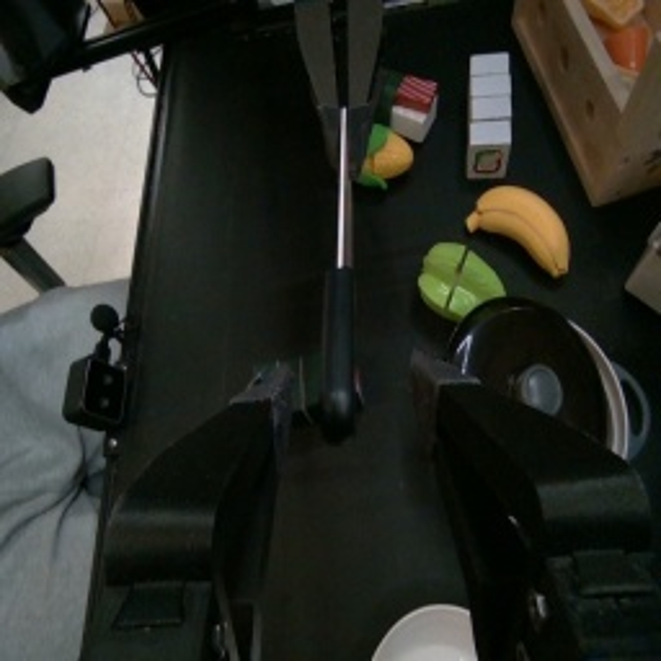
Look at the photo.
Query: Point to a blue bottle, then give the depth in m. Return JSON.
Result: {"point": null, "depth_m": null}
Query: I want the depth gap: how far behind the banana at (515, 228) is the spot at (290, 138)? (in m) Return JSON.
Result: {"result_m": 0.099}
